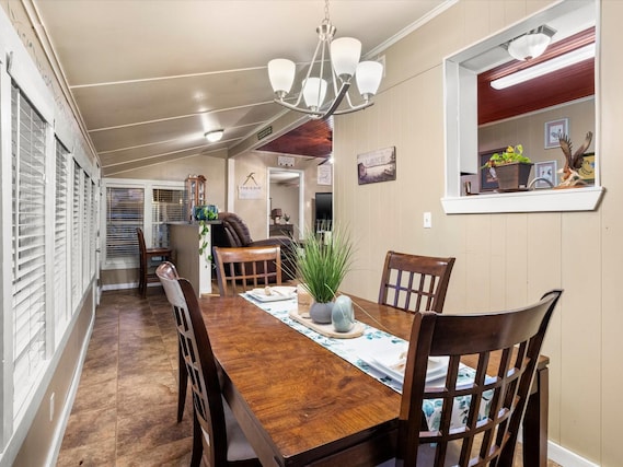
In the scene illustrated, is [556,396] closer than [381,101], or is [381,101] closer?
[556,396]

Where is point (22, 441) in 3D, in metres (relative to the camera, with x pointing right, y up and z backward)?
(-0.94, -0.68, -1.19)

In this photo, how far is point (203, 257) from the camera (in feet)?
13.0

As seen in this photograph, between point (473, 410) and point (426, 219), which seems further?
point (426, 219)

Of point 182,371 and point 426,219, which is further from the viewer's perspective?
point 426,219

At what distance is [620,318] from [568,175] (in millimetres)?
713

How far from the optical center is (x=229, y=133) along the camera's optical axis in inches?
212

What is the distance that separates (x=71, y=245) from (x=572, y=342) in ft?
10.2

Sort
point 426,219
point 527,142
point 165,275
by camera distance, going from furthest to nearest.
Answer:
point 527,142
point 426,219
point 165,275

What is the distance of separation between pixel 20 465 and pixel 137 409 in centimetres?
111

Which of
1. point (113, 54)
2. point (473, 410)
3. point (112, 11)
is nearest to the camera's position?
point (473, 410)

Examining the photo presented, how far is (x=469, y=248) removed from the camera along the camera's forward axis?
86.2 inches

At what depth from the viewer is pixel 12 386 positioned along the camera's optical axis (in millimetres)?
1074

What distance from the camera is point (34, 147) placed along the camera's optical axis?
1.55 meters

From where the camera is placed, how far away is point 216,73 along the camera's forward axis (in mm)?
2683

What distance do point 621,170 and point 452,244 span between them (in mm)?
968

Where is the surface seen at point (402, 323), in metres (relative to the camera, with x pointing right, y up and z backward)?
(0.40, -0.39, -1.52)

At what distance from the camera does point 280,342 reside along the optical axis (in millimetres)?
1288

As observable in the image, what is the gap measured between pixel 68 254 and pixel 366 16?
8.15 ft

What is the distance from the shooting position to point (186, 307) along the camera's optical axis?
1.02 meters

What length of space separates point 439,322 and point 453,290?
6.06 ft

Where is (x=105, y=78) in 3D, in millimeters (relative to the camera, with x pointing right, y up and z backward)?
(-1247, 944, -2197)

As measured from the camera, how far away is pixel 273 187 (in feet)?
38.3
